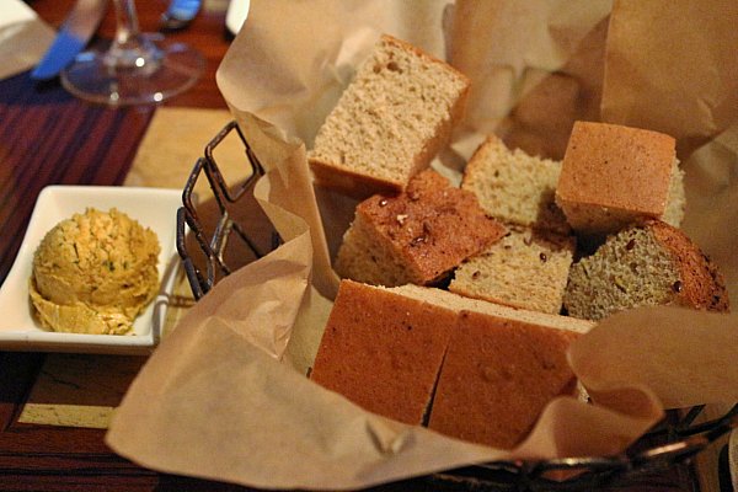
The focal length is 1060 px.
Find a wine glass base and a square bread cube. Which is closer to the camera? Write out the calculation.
Wine glass base: at (134, 76), depth ≈ 57.1 cm
Square bread cube: at (415, 234), depth ≈ 40.0 cm
Comparison: 40.0 < 57.1
Answer: square bread cube
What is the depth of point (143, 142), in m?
0.508
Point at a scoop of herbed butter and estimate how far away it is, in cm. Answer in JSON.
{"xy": [95, 273], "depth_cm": 40.1}
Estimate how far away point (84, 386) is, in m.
0.388
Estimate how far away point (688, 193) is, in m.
0.430
